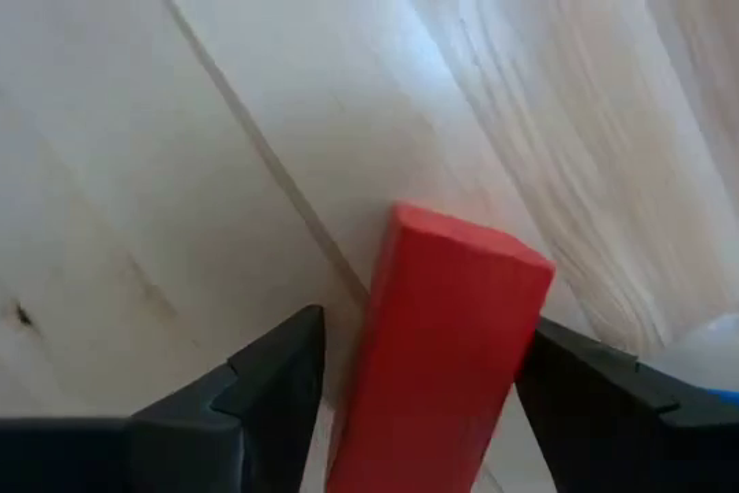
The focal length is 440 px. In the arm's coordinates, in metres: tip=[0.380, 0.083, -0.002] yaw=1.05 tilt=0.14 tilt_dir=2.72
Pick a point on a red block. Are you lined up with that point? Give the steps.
Red block: pixel (446, 343)
Spot straight below the gripper: (422, 324)
Gap right in the image ≈ 0.002 m
Gap up in the image ≈ 0.008 m, ignoring height (the point only appears below the landing spot because of the viewpoint)
Image right, in the arm's axes = (cos(yaw), sin(yaw)) = (cos(1.05), sin(1.05)) = (0.498, 0.867)
Image up, in the arm's axes = (-sin(yaw), cos(yaw)) = (-0.867, 0.498)
Move = gap right × image right + gap up × image up = 0.002 × (0.498, 0.867) + 0.008 × (-0.867, 0.498) = (-0.006, 0.006) m
Target = tip + move = (0.380, 0.083) + (-0.006, 0.006) = (0.374, 0.089) m
Distance to move = √((-0.006)² + 0.006²) = 0.008 m
Lined up (within 0.02 m)? 0.008 < 0.02, so yes
